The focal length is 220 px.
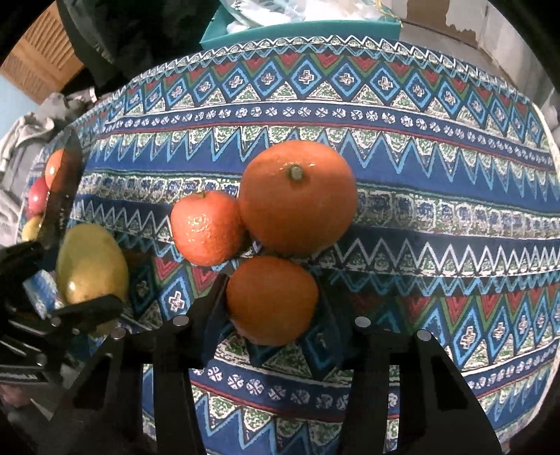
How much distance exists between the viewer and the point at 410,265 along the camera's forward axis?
0.377ft

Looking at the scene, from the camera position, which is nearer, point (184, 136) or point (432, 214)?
point (432, 214)

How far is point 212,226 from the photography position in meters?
0.110

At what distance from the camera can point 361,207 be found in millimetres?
134

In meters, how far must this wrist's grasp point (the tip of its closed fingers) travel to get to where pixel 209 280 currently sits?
0.046

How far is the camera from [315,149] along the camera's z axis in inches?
3.77

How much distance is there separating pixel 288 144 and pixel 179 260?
0.372 ft

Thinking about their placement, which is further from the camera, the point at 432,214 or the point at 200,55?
the point at 200,55

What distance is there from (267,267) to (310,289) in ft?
0.076

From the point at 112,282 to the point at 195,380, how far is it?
8.6 centimetres

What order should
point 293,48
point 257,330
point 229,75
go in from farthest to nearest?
point 229,75, point 293,48, point 257,330

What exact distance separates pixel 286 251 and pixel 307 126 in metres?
0.106

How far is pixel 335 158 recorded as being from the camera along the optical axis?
0.095 metres

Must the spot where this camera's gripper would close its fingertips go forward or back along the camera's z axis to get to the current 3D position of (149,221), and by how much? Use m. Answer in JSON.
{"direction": "forward", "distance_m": 0.034}

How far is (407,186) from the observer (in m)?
0.128

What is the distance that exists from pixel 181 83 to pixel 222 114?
0.288 ft

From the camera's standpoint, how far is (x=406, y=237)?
0.120 meters

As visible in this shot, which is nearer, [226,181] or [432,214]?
[432,214]

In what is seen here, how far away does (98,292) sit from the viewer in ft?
0.321

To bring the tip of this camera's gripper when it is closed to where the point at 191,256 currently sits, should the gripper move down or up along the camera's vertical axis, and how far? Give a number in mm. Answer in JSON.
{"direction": "up", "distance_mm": 19}

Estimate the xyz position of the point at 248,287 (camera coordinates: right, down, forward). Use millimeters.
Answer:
(-10, 28, 97)

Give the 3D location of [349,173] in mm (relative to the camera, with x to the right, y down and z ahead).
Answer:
(38, -25, 96)

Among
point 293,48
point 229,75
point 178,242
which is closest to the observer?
point 178,242

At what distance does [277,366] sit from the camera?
11.2 centimetres

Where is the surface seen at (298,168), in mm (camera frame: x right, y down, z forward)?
(12, -25, 91)

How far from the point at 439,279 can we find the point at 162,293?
0.197 metres

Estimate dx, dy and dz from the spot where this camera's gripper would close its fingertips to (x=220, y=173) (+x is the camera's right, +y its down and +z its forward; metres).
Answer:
(-0.040, -0.078, 0.034)
